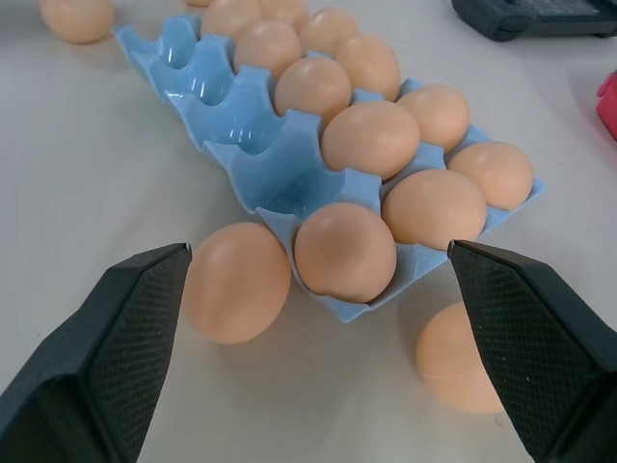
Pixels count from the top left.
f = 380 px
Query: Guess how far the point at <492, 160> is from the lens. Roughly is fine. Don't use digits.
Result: Nineteen centimetres.
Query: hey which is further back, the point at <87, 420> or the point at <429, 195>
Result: The point at <429, 195>.
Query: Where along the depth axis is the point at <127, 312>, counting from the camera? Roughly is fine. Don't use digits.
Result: Seven centimetres.
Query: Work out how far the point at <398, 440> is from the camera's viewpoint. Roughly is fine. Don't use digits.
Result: Fourteen centimetres.
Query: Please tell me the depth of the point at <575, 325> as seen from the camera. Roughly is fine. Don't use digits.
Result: Six centimetres.
